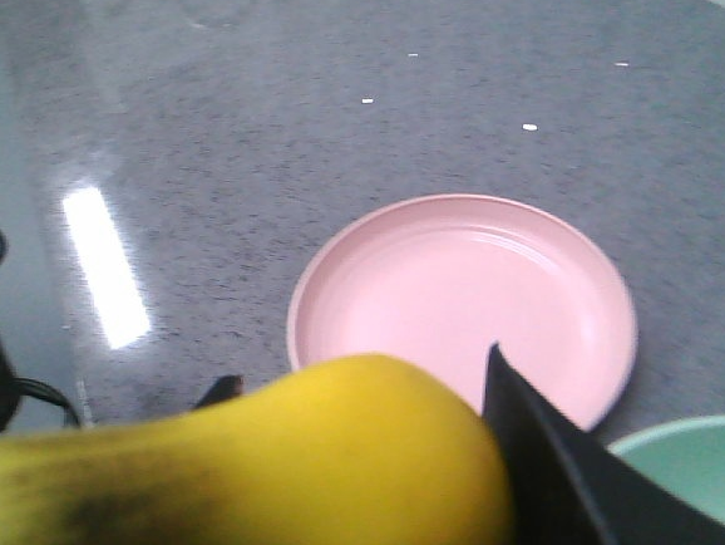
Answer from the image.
**Question:** what depth is the point at (635, 13) at
(1) 0.334 m
(2) 0.574 m
(3) 0.988 m
**Answer:** (2)

**Question:** closest to cam between the point at (225, 339) and the point at (669, 26)?
(1) the point at (669, 26)
(2) the point at (225, 339)
**Answer:** (2)

**Question:** does the point at (503, 131) exceed 0.8 m in distance from the camera
(1) Yes
(2) No
**Answer:** (2)

